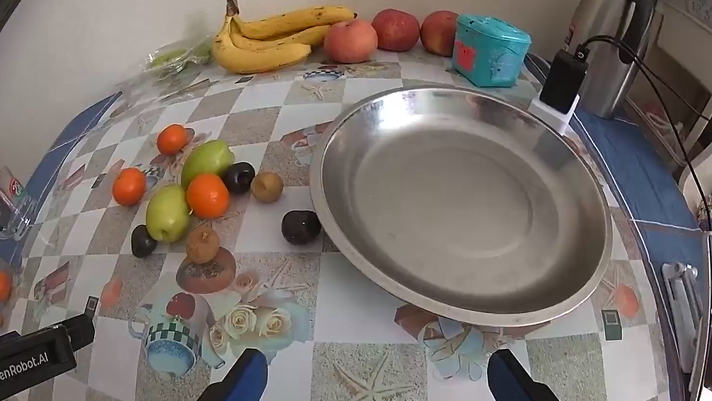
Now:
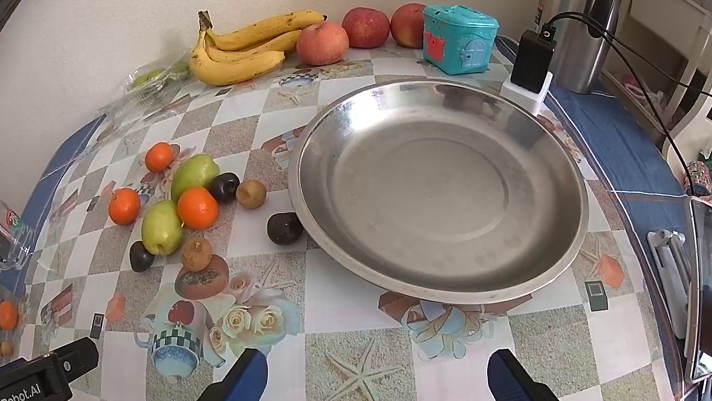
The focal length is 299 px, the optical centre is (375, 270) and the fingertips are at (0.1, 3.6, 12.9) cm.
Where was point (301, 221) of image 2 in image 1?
[321, 220]
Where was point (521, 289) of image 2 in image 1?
[542, 315]
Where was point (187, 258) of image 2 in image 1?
[191, 248]
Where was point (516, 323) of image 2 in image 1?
[533, 347]
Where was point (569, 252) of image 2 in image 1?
[592, 280]
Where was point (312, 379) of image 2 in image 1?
[318, 391]
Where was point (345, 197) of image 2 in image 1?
[367, 200]
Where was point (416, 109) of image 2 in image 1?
[444, 118]
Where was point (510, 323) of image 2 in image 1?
[527, 348]
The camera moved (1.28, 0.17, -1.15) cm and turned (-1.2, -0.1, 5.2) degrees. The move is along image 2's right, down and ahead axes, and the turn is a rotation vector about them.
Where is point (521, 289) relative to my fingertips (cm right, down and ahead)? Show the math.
Match in image 1: (542, 315)
Lens distortion: too large to triangulate
Estimated depth ~ 15.7 cm
Right of the camera ~ 8.4 cm
Down from the camera ~ 1.1 cm
Offset = (right, down, depth) - fingertips = (8.4, 1.1, 15.7) - (0.1, 3.6, 12.9) = (8.3, -2.5, 2.8) cm
Between the fingers? no
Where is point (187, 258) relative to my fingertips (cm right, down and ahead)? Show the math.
Match in image 1: (191, 248)
Lens distortion: too large to triangulate
Estimated depth ~ 19.0 cm
Right of the camera ~ -14.0 cm
Down from the camera ~ -0.9 cm
Offset = (right, down, depth) - fingertips = (-14.0, -0.9, 19.0) - (0.1, 3.6, 12.9) = (-14.1, -4.5, 6.1) cm
Between the fingers? no
